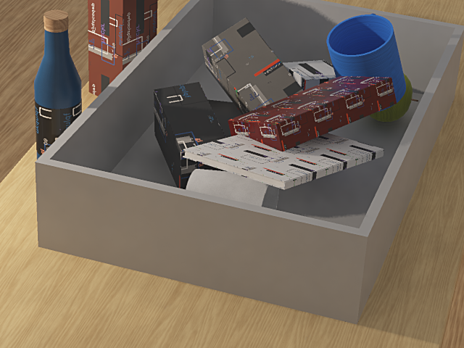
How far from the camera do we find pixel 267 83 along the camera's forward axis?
1.727m

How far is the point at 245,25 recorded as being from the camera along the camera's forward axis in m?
1.761

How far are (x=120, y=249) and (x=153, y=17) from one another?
1.505 feet

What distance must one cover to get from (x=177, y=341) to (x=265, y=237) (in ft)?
0.501

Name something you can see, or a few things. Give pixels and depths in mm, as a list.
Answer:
- book [286,162]: 1519 mm

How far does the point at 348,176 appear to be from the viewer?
5.711 ft

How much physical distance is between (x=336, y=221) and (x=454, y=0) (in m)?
0.779

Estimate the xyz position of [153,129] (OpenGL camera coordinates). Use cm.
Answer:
(-11.1, 6.3, -182.6)

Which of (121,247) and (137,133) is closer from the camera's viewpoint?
(121,247)

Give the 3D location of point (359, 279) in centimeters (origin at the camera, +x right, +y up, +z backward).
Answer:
(14.2, -11.7, -143.7)

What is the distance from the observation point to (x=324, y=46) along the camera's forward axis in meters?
1.974

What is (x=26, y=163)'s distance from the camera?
1736 mm

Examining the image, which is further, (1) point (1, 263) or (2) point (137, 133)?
(2) point (137, 133)

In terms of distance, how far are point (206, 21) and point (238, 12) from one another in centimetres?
5.3

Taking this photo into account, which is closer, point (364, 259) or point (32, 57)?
point (364, 259)

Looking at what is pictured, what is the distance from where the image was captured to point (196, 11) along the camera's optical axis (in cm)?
192.6

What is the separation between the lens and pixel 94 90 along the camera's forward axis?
190.8cm

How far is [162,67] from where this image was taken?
1.831 metres
